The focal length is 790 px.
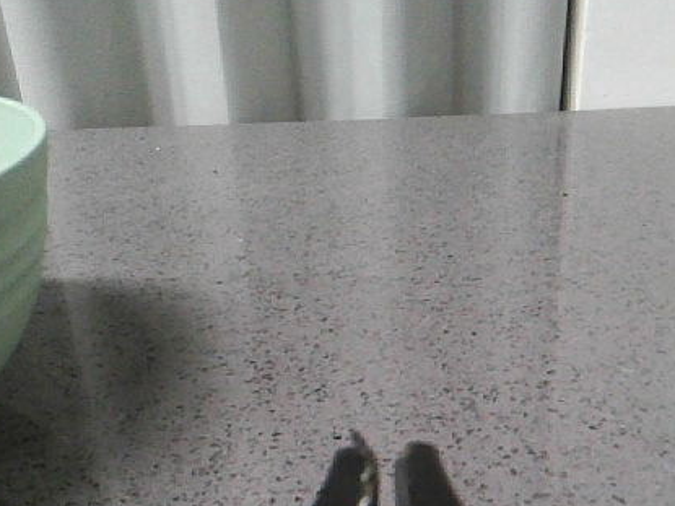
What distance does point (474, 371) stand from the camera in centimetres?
29.1

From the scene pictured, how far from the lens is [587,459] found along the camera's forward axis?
240mm

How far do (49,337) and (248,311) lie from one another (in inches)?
3.18

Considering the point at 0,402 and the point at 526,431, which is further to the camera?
the point at 0,402

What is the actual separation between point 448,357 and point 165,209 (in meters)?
0.23

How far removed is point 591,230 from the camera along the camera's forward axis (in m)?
0.41

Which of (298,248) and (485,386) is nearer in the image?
(485,386)

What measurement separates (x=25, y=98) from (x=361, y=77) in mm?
271

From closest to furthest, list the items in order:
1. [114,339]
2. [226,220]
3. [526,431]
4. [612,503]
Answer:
1. [612,503]
2. [526,431]
3. [114,339]
4. [226,220]

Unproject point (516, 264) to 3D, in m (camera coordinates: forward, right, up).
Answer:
(0.377, 0.085, -0.005)

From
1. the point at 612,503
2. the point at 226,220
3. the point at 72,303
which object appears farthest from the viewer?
the point at 226,220

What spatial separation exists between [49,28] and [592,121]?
424mm

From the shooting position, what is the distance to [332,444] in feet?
0.84

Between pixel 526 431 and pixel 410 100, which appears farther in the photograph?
pixel 410 100

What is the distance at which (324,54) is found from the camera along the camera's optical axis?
65.0 centimetres

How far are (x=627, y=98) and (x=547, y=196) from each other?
0.718 feet

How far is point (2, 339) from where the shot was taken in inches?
9.47

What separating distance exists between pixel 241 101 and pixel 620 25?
0.30 m

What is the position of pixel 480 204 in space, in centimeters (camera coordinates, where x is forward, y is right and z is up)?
(45.4, 8.2, 2.8)

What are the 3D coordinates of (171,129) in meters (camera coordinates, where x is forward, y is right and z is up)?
(0.642, -0.131, 0.097)

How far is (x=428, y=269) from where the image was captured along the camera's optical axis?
37.6 centimetres

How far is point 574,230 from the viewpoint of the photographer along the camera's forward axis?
41.1cm

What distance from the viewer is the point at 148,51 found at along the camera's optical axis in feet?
2.15
